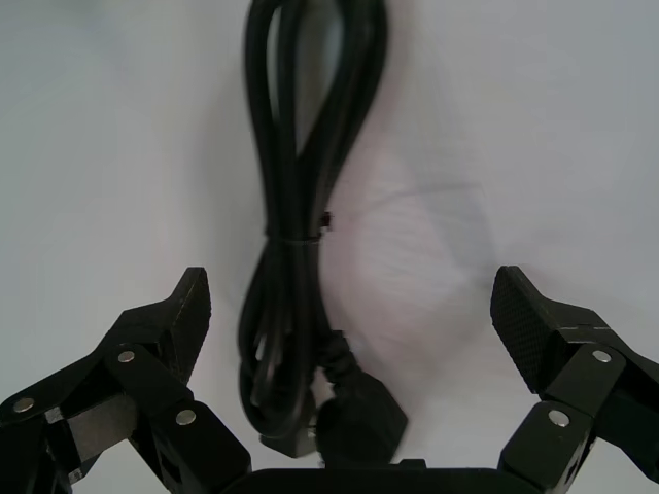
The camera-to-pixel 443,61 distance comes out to 147 millimetres.
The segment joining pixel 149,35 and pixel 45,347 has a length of 221 millimetres.
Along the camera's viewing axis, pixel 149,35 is 198 millimetres out.
